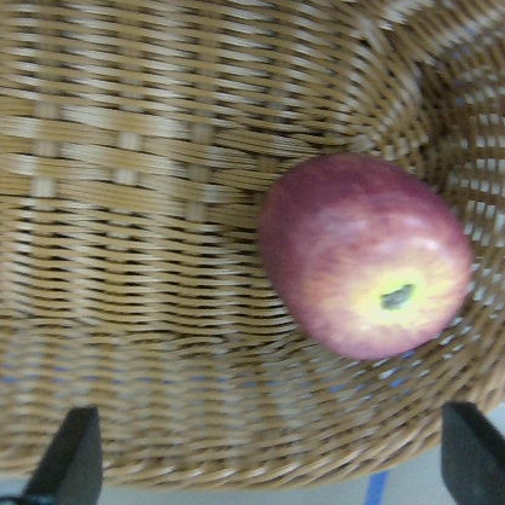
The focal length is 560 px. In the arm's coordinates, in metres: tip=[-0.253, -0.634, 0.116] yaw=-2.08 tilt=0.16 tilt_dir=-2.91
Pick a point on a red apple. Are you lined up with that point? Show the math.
Red apple: at (366, 254)
Where the gripper would land: (224, 280)
Error right in the image: about 0.045 m
Error up in the image: about 0.033 m
Image right, in the arm's axes = (cos(yaw), sin(yaw)) = (cos(-2.08), sin(-2.08)) = (-0.487, -0.873)
Image up, in the arm's axes = (-sin(yaw), cos(yaw)) = (0.873, -0.487)
Move = error right * image right + error up * image up = 0.045 * (-0.487, -0.873) + 0.033 * (0.873, -0.487) = (0.007, -0.055) m
New position = tip + move = (-0.253, -0.634) + (0.007, -0.055) = (-0.246, -0.689) m
Length of the move = sqrt(0.007^2 + (-0.055)^2) = 0.055 m
Lined up (within 0.02 m)? 0.055 >= 0.02, so no
